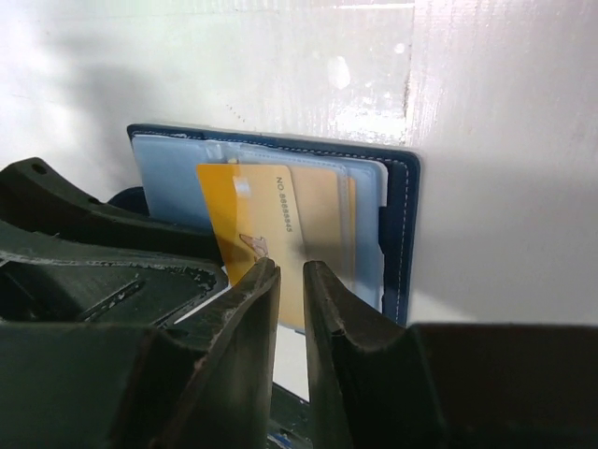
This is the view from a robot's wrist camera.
What's the 3D distance the spot at pixel (x=518, y=104) to the spot at pixel (x=440, y=293)?
Answer: Approximately 7.3 centimeters.
I'd like the distance from the camera to the spot at pixel (x=440, y=293).
Answer: Approximately 14.2 centimeters.
How much extra distance from the camera does the spot at pixel (x=206, y=230) have compared with the spot at pixel (x=518, y=104)?
Answer: Approximately 9.4 centimeters.
